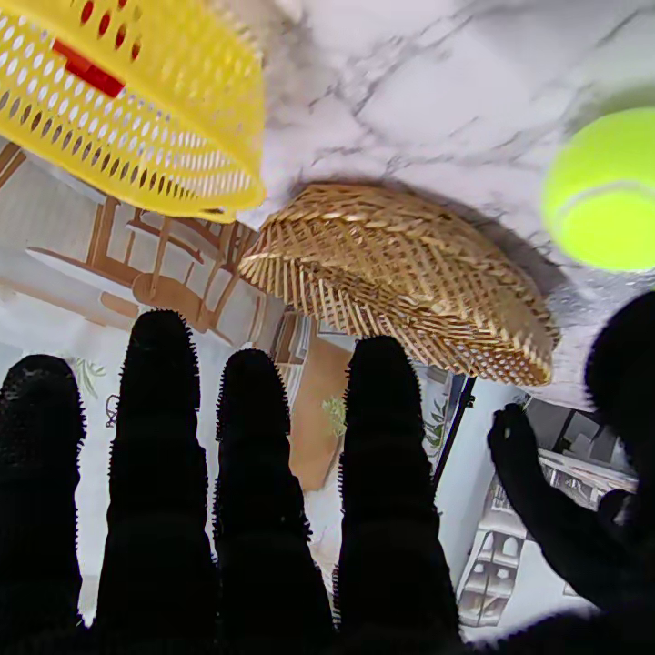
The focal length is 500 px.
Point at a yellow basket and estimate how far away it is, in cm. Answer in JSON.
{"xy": [158, 144], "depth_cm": 33.9}
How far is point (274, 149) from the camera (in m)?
0.35
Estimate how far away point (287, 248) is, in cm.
35.1
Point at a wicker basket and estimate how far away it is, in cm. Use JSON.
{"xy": [380, 265], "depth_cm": 32.1}
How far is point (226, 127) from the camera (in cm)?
21.9
